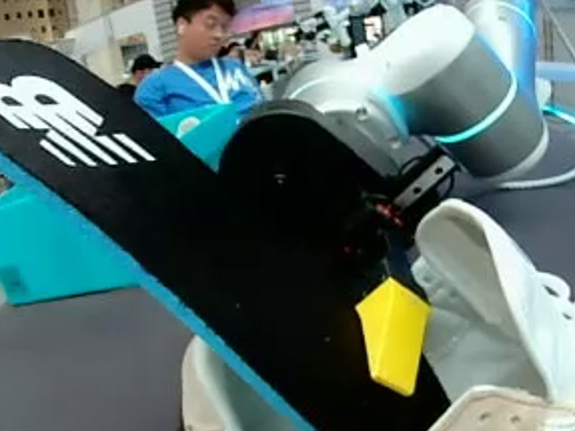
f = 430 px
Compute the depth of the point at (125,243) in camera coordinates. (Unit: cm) 10.3
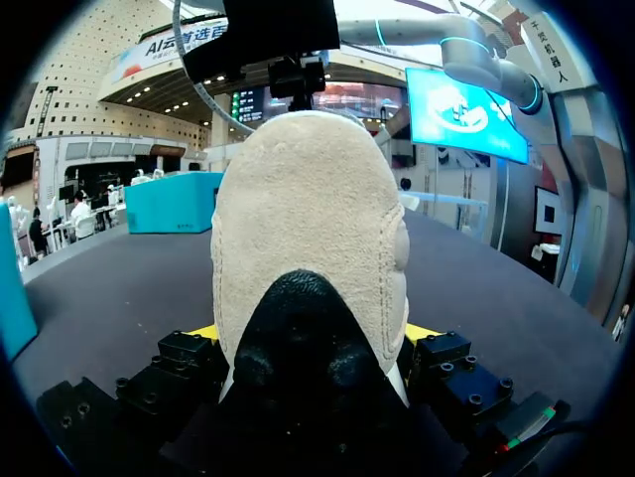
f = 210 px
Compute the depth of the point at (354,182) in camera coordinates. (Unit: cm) 6.1
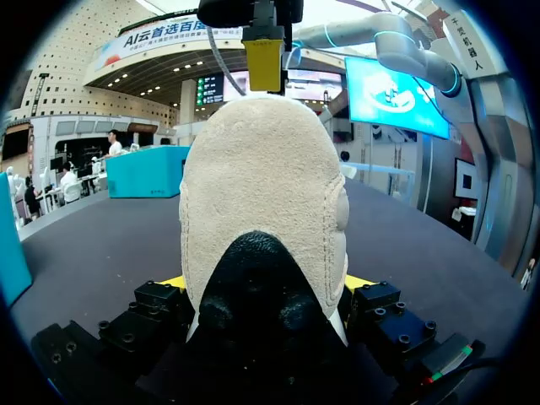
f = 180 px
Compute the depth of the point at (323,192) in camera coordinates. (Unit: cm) 6.1
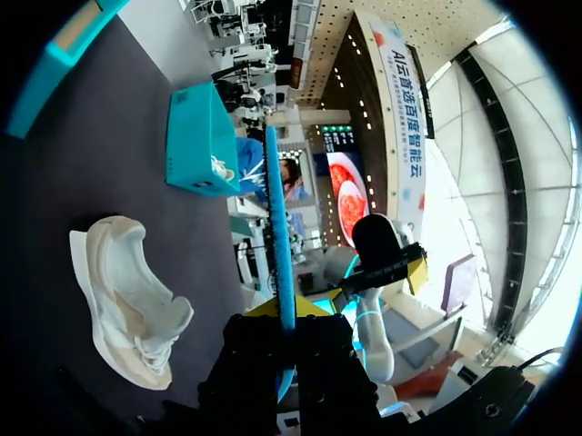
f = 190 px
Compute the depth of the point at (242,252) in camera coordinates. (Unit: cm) 349.2
